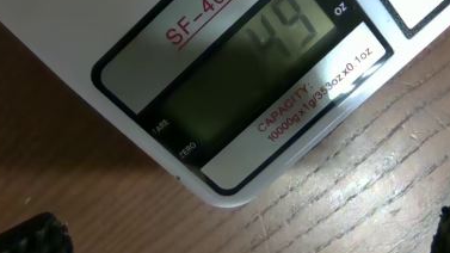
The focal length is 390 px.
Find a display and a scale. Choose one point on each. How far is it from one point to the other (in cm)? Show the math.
Display: at (263, 57), depth ≈ 10.8 cm
Scale: at (225, 8), depth ≈ 10.3 cm
Offset across the image ≈ 1.6 cm
Depth offset = 10.8 − 10.3 = 0.5 cm
Straight-line distance = √(offset across the image² + depth offset²) = √(1.6² + 0.5²) = 1.7 cm
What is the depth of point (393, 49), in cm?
11.5
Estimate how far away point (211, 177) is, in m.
0.116
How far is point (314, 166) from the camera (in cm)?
13.8
